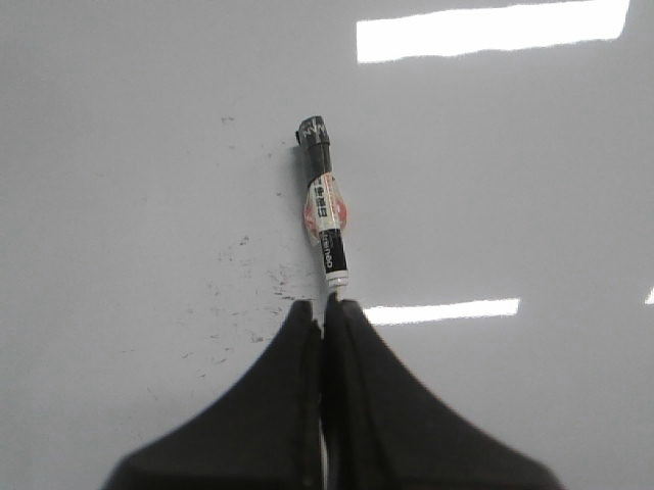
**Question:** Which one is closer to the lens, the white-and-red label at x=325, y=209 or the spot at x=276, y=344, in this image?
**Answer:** spot at x=276, y=344

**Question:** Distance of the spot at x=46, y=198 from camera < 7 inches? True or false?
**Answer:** False

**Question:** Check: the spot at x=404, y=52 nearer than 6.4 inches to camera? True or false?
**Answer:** False

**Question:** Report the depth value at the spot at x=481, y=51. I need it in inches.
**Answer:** 15.2

